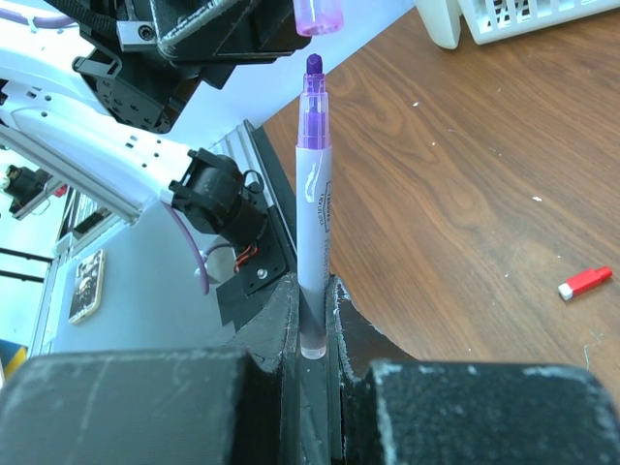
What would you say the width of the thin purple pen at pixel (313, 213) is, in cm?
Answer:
1.1 centimetres or so.
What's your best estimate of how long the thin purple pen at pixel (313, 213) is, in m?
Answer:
I'd say 0.096 metres.
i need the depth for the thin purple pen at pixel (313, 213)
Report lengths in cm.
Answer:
Estimated at 11.9 centimetres.
